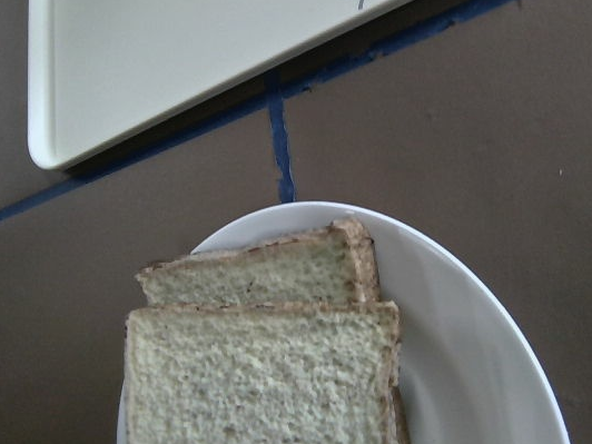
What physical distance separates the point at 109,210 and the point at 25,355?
4.89 inches

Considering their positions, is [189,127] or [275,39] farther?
[189,127]

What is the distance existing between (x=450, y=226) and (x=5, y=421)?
337 millimetres

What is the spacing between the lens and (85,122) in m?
0.372

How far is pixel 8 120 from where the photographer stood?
1.411 ft

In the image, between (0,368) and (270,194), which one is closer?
(270,194)

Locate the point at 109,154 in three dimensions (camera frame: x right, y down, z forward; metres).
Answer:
(-0.126, -0.046, 0.349)

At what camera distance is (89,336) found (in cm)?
33.4

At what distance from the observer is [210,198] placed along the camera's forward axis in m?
0.297

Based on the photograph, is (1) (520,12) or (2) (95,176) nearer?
(1) (520,12)

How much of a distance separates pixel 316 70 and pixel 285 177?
0.058m

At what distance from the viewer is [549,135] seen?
0.673 feet

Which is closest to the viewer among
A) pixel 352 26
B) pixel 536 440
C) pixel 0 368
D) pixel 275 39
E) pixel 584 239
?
pixel 536 440

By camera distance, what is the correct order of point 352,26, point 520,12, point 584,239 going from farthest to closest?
point 352,26 → point 520,12 → point 584,239

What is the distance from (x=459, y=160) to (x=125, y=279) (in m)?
0.214

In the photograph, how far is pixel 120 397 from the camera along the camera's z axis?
310mm

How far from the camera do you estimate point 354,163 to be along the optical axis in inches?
9.84

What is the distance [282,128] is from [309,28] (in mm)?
55

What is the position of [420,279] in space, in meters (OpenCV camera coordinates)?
(0.048, 0.022, 0.198)

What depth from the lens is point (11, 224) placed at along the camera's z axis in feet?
1.318

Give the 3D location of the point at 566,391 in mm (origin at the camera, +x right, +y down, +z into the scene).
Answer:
(98, 61, 188)

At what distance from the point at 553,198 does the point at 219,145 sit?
178mm

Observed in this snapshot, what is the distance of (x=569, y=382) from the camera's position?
0.188m
